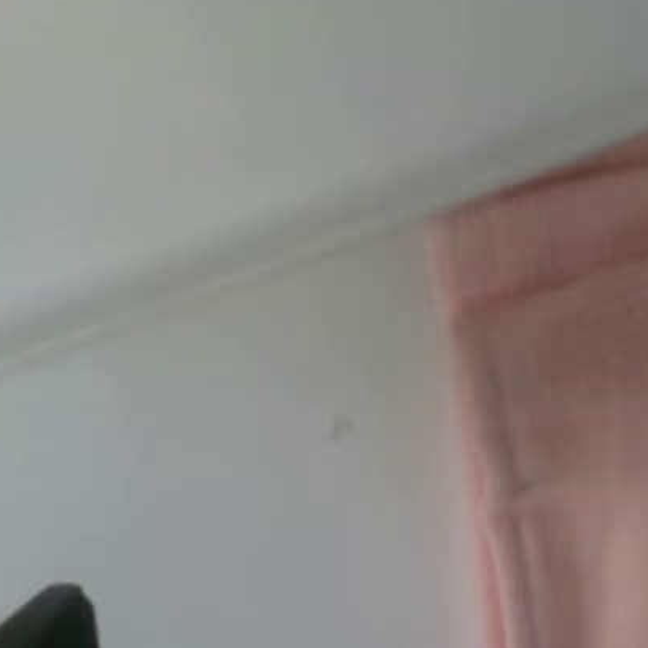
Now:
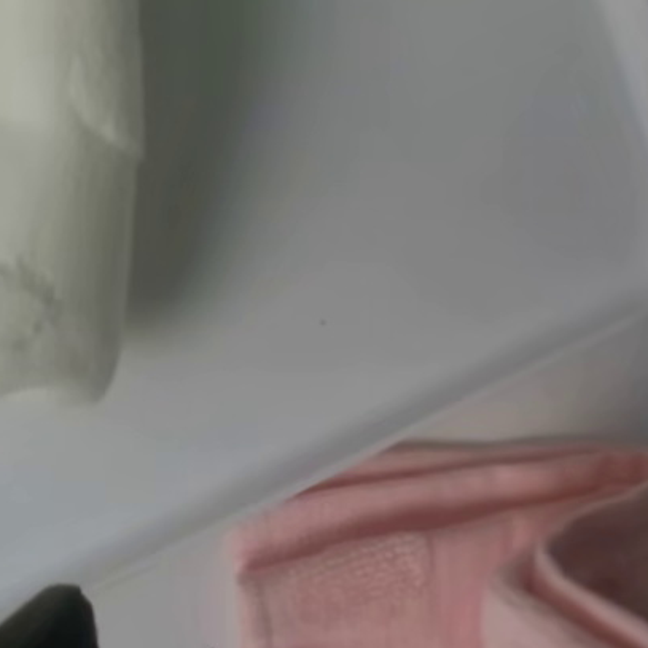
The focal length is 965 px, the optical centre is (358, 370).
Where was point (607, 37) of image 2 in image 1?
out of view
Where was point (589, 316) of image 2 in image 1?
out of view
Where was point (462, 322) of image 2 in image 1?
out of view
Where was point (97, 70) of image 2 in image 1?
out of view
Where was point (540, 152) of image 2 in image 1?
out of view
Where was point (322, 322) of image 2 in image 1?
out of view
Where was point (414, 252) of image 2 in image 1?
out of view
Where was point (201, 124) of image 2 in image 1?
out of view
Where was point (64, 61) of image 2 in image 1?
out of view
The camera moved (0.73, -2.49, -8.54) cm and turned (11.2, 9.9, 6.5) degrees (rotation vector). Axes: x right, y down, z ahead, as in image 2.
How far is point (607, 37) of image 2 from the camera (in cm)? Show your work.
Same point in image 1: out of view, so can't triangulate
Depth by eye ≈ 27.1 cm
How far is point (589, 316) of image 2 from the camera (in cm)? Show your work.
Same point in image 1: out of view, so can't triangulate
Depth by eye ≈ 27.7 cm
